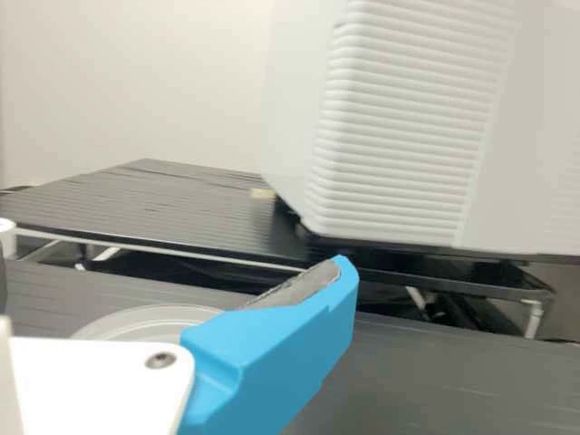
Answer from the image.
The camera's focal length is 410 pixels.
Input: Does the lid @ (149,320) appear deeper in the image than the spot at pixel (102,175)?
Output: Nope
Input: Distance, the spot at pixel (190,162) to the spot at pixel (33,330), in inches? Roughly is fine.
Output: It's about 29 in.
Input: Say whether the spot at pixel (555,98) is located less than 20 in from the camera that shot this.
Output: Yep
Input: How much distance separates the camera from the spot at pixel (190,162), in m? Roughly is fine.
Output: It's 0.94 m away.
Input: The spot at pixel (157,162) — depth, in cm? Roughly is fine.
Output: The camera is 83 cm from the spot at pixel (157,162).
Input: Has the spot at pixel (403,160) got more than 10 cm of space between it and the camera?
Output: Yep
